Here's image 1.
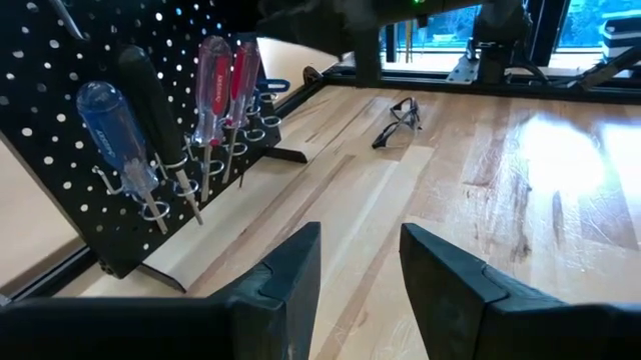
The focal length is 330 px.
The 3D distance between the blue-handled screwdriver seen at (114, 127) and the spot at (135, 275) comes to 21.8cm.
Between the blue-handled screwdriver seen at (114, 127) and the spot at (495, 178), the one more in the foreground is the blue-handled screwdriver seen at (114, 127).
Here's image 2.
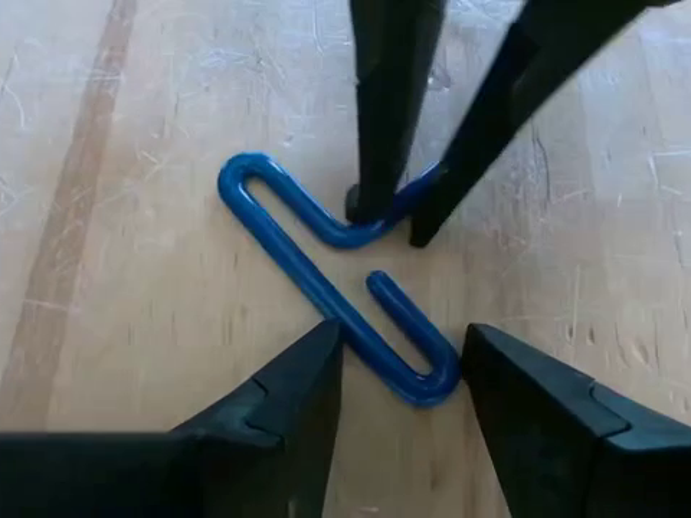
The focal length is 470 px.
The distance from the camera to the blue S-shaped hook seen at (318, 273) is 10.7cm.
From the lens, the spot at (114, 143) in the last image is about 11.9cm away.
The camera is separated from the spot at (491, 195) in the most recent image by 11.5cm.
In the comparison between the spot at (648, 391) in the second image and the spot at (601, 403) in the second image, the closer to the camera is the spot at (601, 403) in the second image.
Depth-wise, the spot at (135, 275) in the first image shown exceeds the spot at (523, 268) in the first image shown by 5.4cm.
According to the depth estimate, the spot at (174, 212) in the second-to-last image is 37.3cm from the camera.
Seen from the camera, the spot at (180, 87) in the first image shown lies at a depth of 35.8cm.
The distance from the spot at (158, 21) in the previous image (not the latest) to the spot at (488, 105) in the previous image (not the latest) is 54.9cm.
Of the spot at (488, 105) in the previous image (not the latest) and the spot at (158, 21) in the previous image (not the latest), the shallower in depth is the spot at (158, 21) in the previous image (not the latest).
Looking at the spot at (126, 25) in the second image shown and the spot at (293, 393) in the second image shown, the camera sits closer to the spot at (293, 393) in the second image shown.
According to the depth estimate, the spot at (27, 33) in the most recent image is 12.8cm from the camera.
